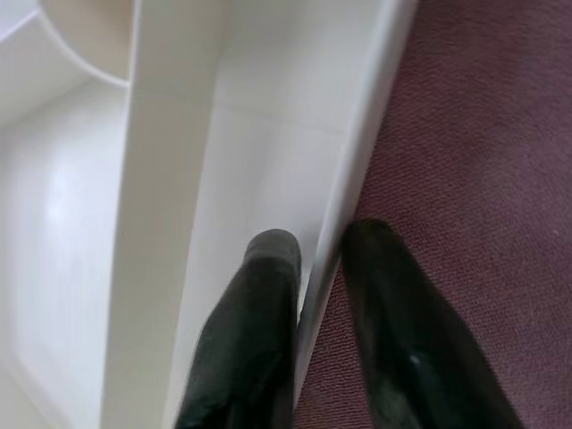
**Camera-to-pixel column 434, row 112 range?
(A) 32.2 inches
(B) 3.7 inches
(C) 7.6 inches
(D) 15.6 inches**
B

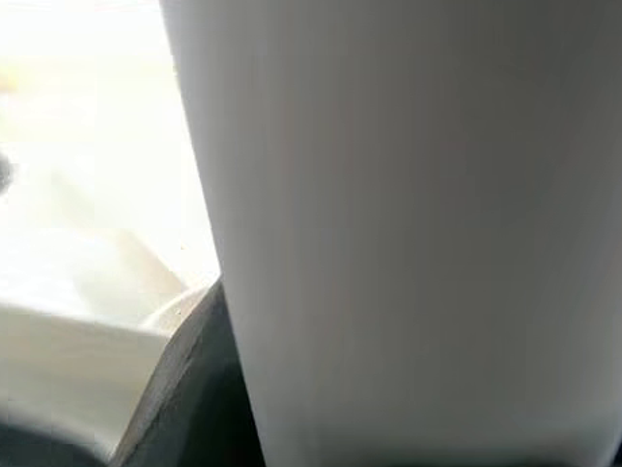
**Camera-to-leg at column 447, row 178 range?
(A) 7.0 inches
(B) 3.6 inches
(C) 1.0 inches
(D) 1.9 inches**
D

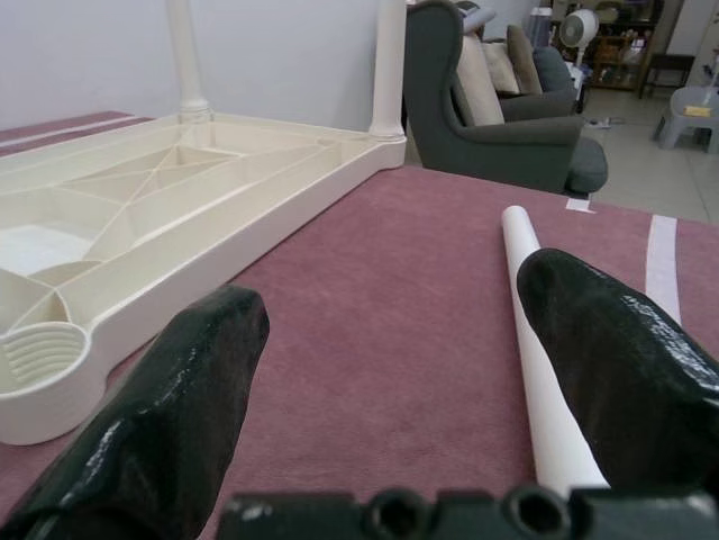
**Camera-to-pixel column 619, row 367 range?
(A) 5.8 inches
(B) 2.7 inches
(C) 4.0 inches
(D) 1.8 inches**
B

